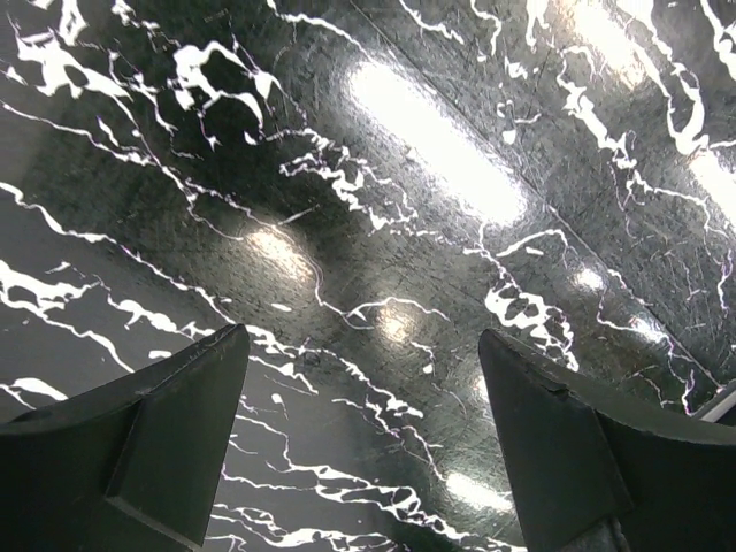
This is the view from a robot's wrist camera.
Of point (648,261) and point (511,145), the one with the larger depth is point (648,261).
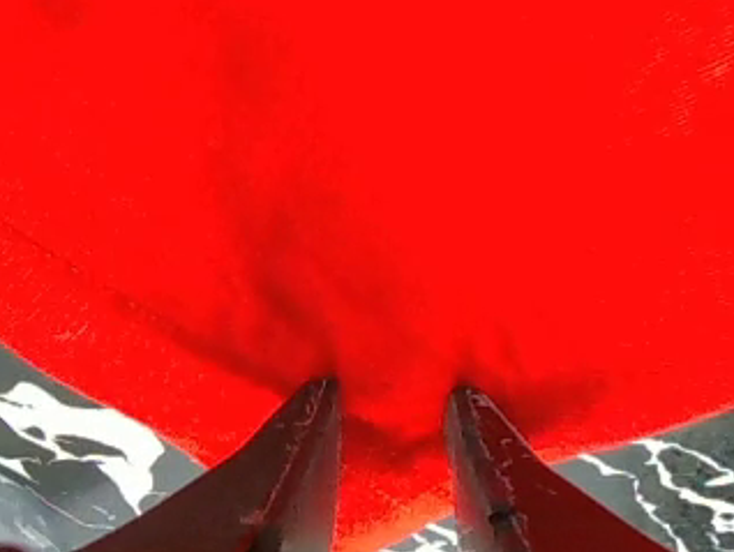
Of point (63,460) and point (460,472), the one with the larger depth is point (63,460).
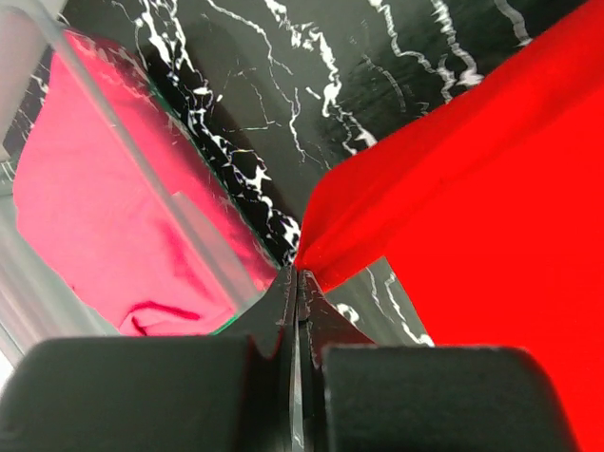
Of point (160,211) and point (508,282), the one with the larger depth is point (160,211).
